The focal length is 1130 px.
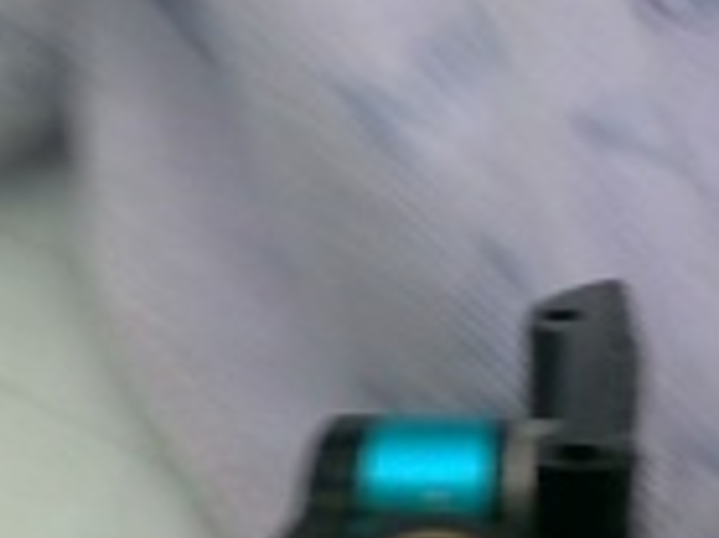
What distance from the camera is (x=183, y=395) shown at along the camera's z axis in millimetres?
133

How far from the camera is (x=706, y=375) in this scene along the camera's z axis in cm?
11.3

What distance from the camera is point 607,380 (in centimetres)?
8.4

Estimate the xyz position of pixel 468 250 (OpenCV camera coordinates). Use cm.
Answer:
(1.1, -0.2, 11.6)

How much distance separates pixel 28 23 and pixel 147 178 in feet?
0.102

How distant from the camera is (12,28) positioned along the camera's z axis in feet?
0.528

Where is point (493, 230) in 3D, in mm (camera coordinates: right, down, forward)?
(14, -4, 117)

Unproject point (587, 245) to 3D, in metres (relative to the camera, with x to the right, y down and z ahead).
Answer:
(0.025, -0.003, 0.120)

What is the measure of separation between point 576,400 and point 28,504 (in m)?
0.088

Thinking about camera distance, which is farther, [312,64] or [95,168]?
[95,168]

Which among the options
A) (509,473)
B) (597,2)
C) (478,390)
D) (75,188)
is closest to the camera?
(509,473)

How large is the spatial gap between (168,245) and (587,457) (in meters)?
0.075

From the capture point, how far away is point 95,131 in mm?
147

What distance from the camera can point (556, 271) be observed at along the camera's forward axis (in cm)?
11.7

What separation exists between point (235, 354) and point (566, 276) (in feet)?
0.127

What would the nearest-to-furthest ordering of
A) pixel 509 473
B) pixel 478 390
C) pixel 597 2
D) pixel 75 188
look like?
1. pixel 509 473
2. pixel 478 390
3. pixel 597 2
4. pixel 75 188

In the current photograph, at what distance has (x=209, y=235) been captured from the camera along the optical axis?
138mm

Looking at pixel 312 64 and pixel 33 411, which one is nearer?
pixel 312 64

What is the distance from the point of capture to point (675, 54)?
15.8 cm

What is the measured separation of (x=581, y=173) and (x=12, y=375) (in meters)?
0.080

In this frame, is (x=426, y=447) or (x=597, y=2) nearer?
(x=426, y=447)

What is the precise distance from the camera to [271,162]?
0.416 feet

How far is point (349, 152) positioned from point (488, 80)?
2.0 cm
